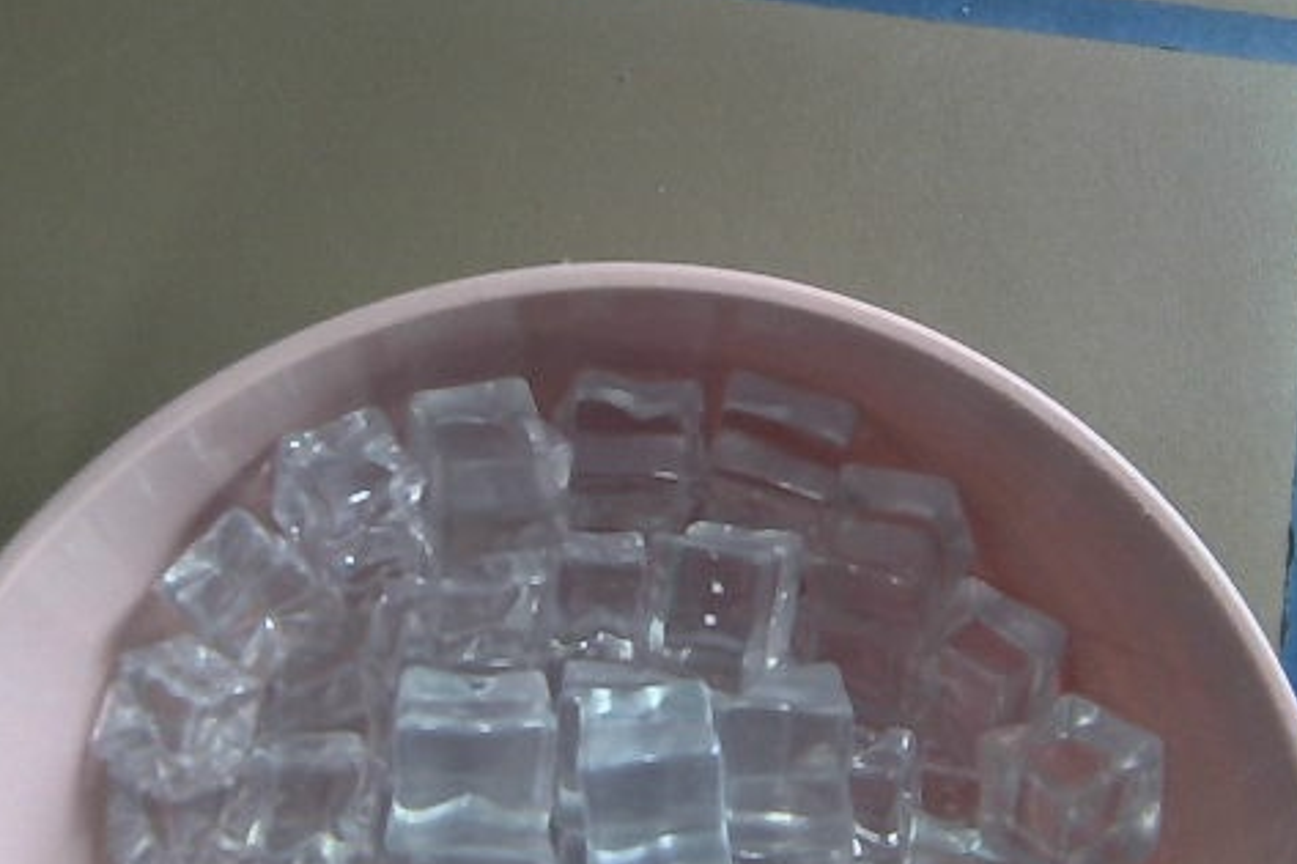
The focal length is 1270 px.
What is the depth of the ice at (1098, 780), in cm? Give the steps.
Real size ~ 3.3 cm
Edge pixels: (988, 837), (1161, 748)
Apparent size = sqrt((1161 - 988)**2 + (837 - 748)**2) = 195 px
Depth = focal length * real size / apparent size = 1270 * 3.3 / 195 = 21.5 cm
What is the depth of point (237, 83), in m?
0.261
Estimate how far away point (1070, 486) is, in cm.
18.3
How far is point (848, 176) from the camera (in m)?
0.272
